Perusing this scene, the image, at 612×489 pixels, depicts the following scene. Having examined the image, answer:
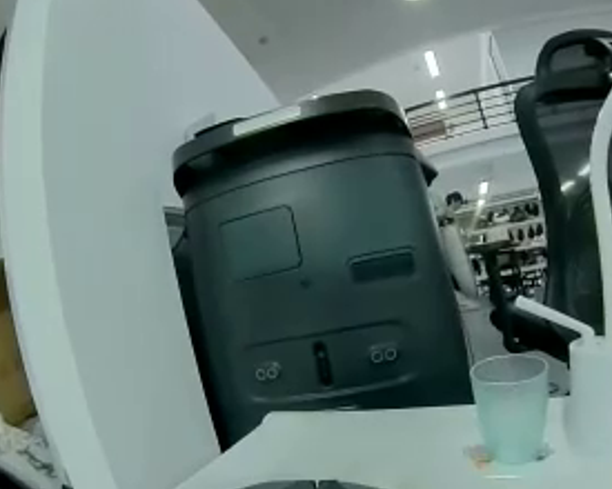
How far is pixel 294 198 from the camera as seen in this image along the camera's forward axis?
2.119ft

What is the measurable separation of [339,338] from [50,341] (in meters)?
0.497

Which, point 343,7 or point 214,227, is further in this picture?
point 343,7

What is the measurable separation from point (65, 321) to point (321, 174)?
496 mm

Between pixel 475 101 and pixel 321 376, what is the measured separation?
585.5cm

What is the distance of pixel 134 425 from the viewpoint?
0.465m

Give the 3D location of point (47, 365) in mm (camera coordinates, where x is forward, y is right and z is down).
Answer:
(458, -432, 181)

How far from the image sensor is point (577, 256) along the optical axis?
0.663 metres

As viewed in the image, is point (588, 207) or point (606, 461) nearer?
point (606, 461)

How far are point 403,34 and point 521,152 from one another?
264.6 cm

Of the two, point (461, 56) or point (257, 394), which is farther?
point (461, 56)

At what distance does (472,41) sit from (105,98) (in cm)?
611.2

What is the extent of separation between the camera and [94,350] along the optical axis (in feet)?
1.489

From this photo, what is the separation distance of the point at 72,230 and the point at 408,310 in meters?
0.584

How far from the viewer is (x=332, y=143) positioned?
641 millimetres

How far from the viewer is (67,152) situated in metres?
0.501

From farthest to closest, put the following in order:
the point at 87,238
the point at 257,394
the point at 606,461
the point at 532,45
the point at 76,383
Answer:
the point at 532,45
the point at 257,394
the point at 87,238
the point at 76,383
the point at 606,461

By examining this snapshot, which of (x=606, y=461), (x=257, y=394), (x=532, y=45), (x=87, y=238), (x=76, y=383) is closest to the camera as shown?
(x=606, y=461)

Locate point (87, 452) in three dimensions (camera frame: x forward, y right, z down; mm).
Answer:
(417, -357, 313)

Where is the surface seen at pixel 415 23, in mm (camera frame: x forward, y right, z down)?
(4890, 1644, -3557)

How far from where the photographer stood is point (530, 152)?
0.675 metres

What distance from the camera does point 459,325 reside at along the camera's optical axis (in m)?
0.613

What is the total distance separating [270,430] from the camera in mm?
445
